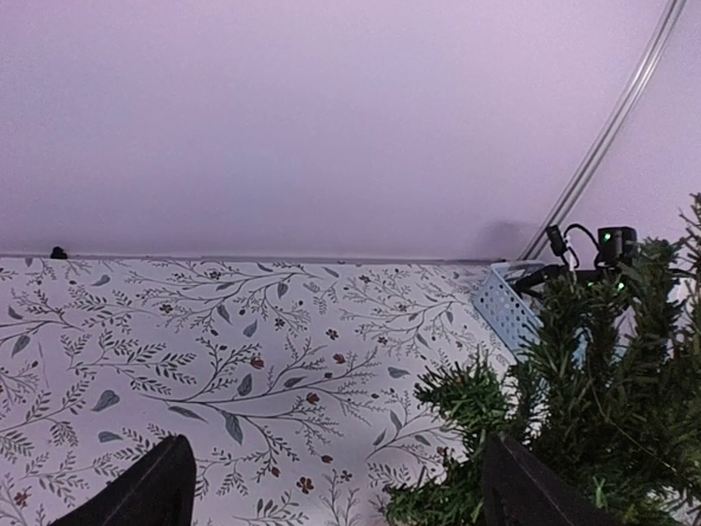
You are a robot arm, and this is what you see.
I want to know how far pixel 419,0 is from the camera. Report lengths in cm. 43.0 cm, roughly.
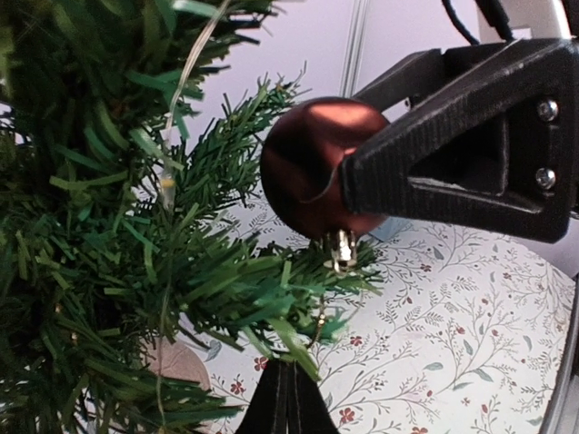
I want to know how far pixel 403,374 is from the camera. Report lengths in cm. 28.0 cm, roughly.
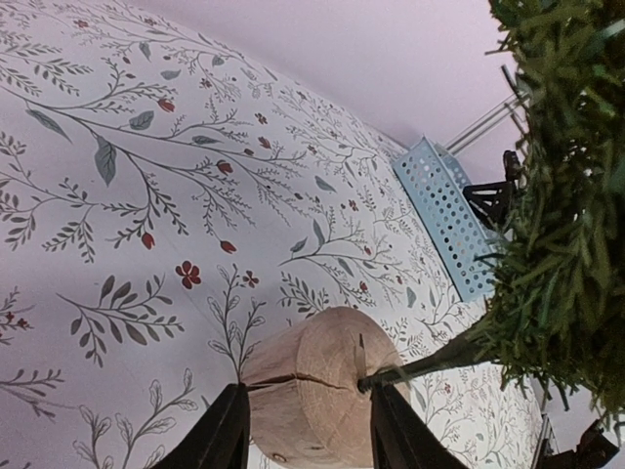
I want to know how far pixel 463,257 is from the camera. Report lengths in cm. 48.3 cm, roughly.
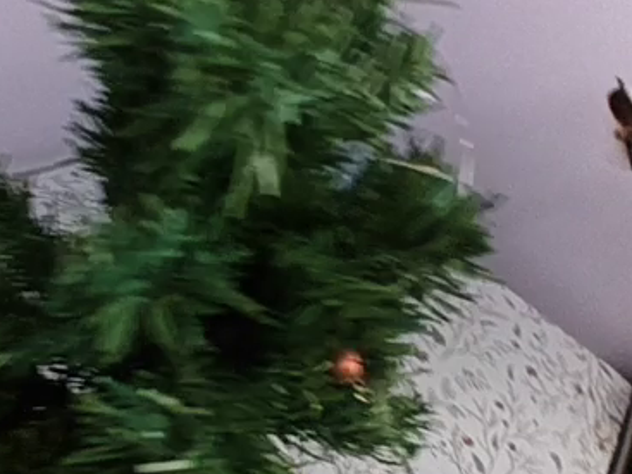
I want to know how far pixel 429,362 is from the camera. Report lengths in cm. 62.5 cm, roughly.
